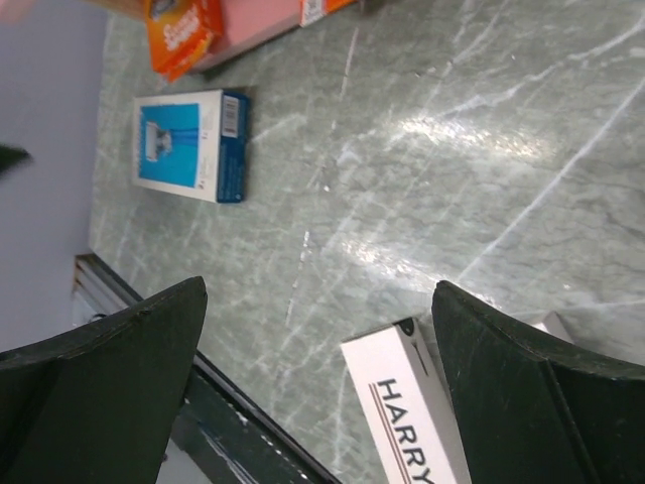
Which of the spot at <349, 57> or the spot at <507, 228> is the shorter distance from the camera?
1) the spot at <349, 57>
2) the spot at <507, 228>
2
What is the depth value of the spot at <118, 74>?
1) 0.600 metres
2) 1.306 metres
1
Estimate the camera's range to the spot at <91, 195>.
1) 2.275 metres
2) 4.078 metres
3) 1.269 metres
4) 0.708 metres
4
